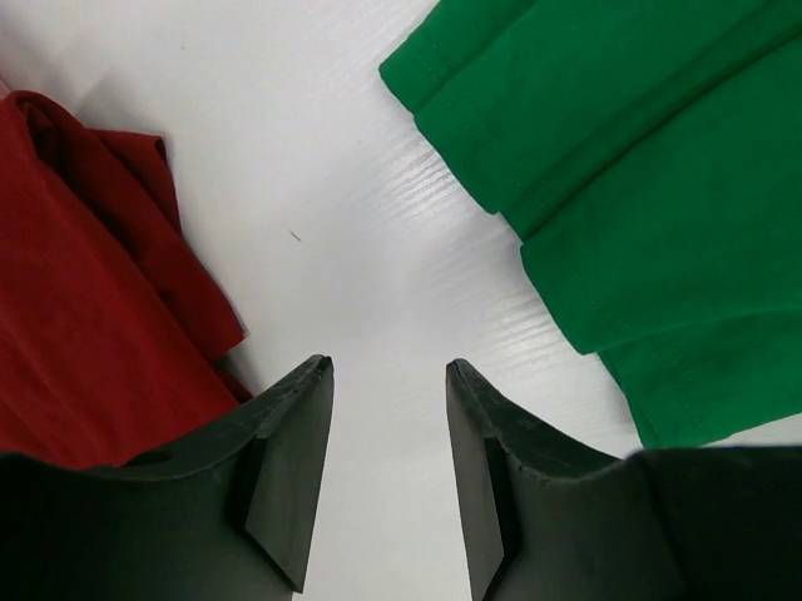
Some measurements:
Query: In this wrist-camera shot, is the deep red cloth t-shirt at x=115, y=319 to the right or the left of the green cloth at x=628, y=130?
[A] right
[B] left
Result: B
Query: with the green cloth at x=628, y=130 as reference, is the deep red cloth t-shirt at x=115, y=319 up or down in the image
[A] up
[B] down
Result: B
